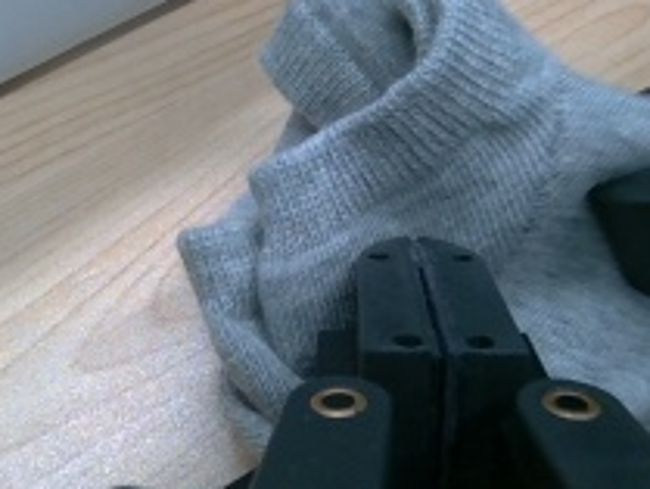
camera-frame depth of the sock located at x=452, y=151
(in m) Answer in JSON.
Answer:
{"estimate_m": 0.090}
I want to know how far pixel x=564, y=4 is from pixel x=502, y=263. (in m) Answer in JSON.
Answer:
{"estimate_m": 0.119}
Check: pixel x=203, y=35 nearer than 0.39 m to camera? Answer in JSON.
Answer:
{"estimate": true}
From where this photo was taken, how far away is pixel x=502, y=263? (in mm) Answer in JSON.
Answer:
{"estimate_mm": 94}
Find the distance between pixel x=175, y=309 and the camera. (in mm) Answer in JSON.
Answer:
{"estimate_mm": 123}
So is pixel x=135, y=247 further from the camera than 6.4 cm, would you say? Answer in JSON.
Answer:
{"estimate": true}
